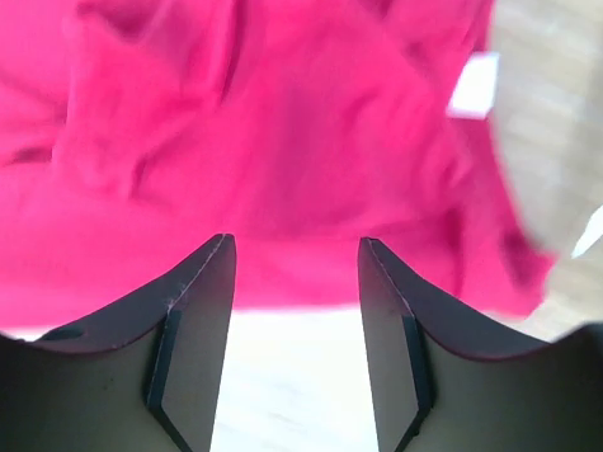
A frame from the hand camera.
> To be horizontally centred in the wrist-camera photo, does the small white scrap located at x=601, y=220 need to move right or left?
Left
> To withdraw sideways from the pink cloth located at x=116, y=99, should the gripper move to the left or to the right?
Right
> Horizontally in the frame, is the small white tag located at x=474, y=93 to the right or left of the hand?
Right
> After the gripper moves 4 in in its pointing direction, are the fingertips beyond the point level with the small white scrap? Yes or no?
Yes
